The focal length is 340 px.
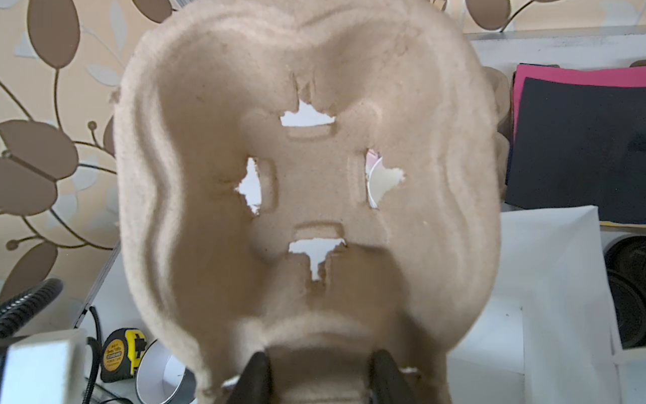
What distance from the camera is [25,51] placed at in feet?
1.759

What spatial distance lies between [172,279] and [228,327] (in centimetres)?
2.4

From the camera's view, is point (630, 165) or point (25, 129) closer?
point (630, 165)

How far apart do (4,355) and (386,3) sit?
0.597 feet

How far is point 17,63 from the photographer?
530 millimetres

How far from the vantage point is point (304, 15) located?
0.090m

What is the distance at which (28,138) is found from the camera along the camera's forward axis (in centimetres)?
56.3

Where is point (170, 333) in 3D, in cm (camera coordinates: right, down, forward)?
(-4.4, 3.5, 10.1)

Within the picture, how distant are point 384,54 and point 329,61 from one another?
1.7cm

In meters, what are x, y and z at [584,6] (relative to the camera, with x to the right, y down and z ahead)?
(0.428, -0.301, 0.534)

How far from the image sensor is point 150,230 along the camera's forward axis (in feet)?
0.320

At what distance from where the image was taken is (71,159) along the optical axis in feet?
2.066

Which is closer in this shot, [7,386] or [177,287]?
[177,287]

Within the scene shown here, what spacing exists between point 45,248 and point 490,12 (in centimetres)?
90.2

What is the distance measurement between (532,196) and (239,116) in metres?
0.393

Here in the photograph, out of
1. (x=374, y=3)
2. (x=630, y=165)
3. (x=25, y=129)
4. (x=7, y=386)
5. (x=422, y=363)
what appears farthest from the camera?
(x=25, y=129)

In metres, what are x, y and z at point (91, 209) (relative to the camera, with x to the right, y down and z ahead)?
(-0.466, 0.012, 0.681)

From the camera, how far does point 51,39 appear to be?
564 millimetres

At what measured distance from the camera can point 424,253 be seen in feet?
0.361

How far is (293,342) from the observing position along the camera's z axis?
10.8 centimetres

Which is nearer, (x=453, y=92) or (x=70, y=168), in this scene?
(x=453, y=92)

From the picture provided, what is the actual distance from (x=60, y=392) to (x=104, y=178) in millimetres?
661

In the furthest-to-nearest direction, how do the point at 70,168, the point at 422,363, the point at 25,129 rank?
1. the point at 70,168
2. the point at 25,129
3. the point at 422,363
